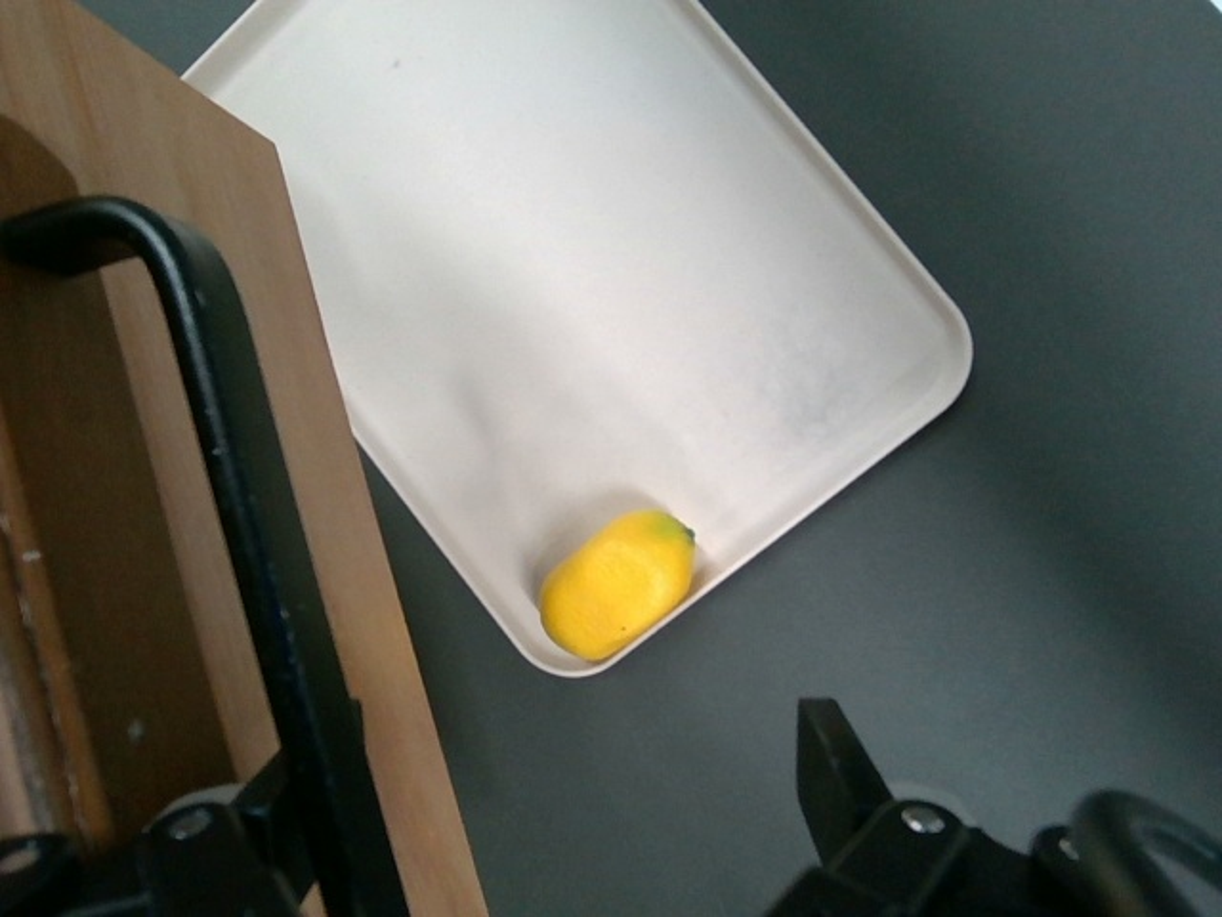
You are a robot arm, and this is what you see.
Prompt: Which has less clearance from the photo's bottom edge, the lemon at (625, 577) or the handle at (86, 234)?
Response: the lemon

Prompt: Suppose the lemon at (625, 577) gets carried past the handle at (86, 234) to its far side. Would it go left or right across the image?
Response: left

Prompt: Working rightmost-first in the camera view, which should be grasped before the other, the handle at (86, 234) or the lemon at (625, 577)?
Response: the lemon

Prompt: Would the handle at (86, 234) need a longer hook than the lemon at (625, 577) to pull it in to the camera?
Response: no

